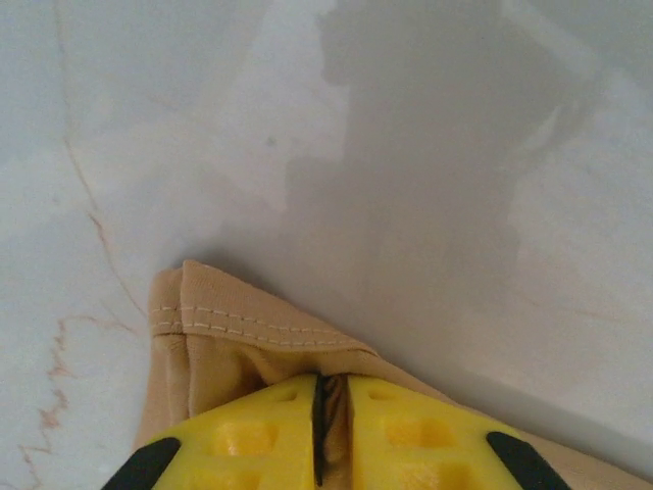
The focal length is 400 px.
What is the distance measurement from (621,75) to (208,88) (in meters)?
0.068

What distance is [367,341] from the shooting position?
0.089m

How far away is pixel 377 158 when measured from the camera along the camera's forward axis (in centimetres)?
7.3

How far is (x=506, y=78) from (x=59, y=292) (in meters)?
0.108

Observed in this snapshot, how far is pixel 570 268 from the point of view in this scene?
0.248ft

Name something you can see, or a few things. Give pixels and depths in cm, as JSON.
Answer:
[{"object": "hemmed tan cloth", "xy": [235, 332], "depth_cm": 8.3}]

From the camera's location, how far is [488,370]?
3.45 inches

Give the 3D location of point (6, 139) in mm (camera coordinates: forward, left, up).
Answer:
(83, 67, 22)

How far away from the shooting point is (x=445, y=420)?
6.9 centimetres

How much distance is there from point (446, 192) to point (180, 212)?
0.054m

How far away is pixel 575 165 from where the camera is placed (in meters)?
0.068

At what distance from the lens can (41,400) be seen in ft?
0.381

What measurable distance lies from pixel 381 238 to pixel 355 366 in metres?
0.028

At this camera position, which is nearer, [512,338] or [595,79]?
[595,79]

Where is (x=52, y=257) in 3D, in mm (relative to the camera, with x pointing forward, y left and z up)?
(94, 65, -3)

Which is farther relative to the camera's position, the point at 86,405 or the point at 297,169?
the point at 86,405

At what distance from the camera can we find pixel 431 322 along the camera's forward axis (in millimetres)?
85

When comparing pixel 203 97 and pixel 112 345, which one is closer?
pixel 203 97
